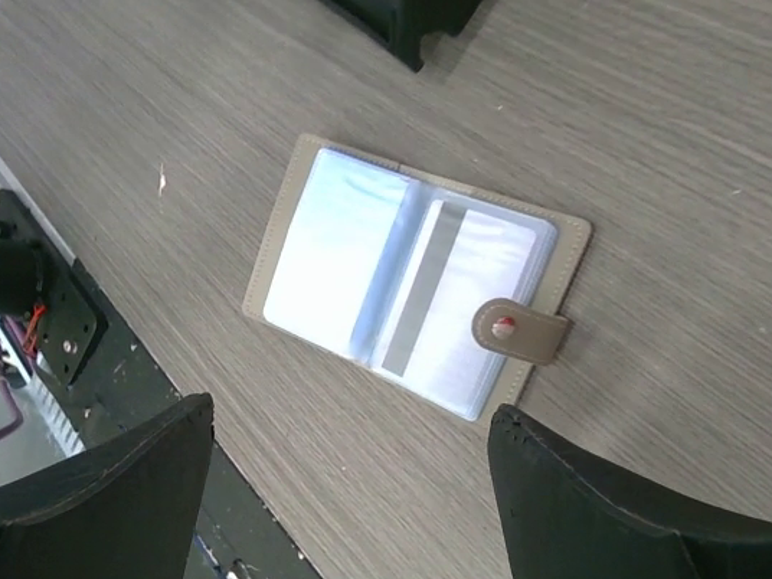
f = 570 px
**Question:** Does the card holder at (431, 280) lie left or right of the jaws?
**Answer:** right

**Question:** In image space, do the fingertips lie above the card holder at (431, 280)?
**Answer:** no

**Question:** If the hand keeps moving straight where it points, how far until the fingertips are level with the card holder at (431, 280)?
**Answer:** 0.112 meters

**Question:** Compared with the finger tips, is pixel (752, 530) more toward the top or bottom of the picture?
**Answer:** bottom

